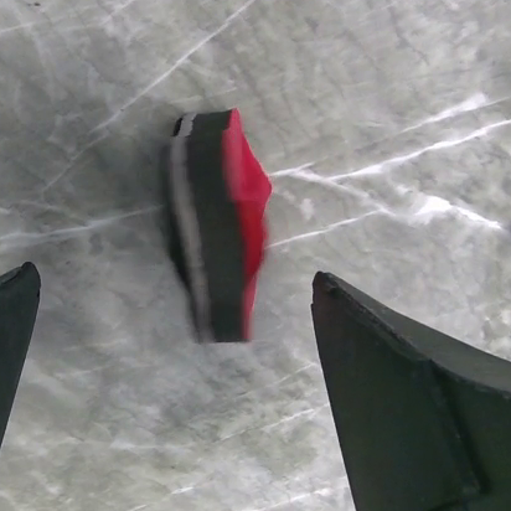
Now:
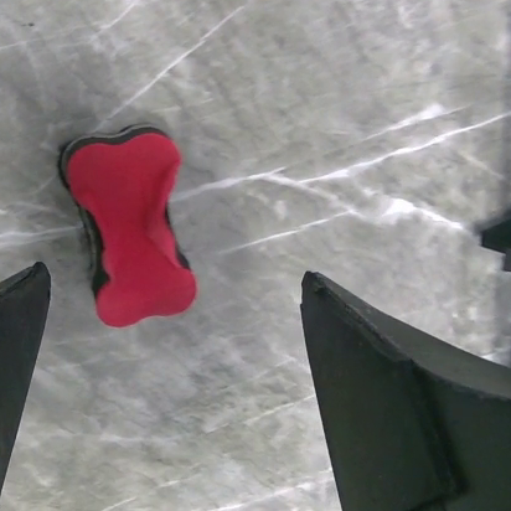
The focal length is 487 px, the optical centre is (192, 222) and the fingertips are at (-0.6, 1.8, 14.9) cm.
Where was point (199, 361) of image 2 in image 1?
[216, 367]
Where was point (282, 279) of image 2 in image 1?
[305, 282]
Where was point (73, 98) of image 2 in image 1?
[84, 87]
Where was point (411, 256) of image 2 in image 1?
[444, 257]
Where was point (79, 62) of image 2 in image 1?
[91, 47]
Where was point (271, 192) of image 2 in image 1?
[297, 190]
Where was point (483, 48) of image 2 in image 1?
out of view
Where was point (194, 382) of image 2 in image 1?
[210, 388]
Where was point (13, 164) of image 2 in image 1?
[17, 159]
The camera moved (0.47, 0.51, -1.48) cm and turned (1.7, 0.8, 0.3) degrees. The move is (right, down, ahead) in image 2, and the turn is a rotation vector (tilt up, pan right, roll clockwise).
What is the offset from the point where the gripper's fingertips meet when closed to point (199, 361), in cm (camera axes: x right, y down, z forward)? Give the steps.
Match in image 1: (216, 367)
Lens distortion: small
With the camera's turn undone = (216, 367) rotated by (-1.7, -0.8, -0.3) degrees = (210, 383)
Shift in y = 383 - 361 = 22 px
Pixels from centre = 383 - 222 = 161 px
Depth = (focal length * move down - pixels from centre * move ahead) / shift = (487 * 0.51 - 161 * (-1.48)) / 22 = (248.37 - (-238.28)) / 22 = 486.65 / 22 = 22.1 cm
Right of the camera = (x - centre x) * depth / focal length = (199 - 192) * 22.1 / 487 = 0.3 cm
Down from the camera = (y - centre y) * depth / focal length = (361 - 222) * 22.1 / 487 = 6.3 cm
From the fingertips = (right, down, depth) - fingertips = (0.3, 6.3, 22.1) - (-0.6, 1.8, 14.9) = (0.9, 4.5, 7.2) cm
Between the fingers? no
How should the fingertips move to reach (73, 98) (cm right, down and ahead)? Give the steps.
Match in image 1: (84, 87)
Lens distortion: small
With the camera's turn undone = (84, 87) rotated by (-1.7, -0.8, -0.3) degrees = (77, 103)
Shift in y = 103 - 98 = 5 px, too small to triangulate
Estimated depth ≈ 16.1 cm
Right of the camera = (x - centre x) * depth / focal length = (73 - 192) * 16.1 / 487 = -3.9 cm
Down from the camera = (y - centre y) * depth / focal length = (98 - 222) * 16.1 / 487 = -4.1 cm
From the fingertips = (right, down, depth) - fingertips = (-3.9, -4.1, 16.1) - (-0.6, 1.8, 14.9) = (-3.3, -5.9, 1.2) cm
Between the fingers? no
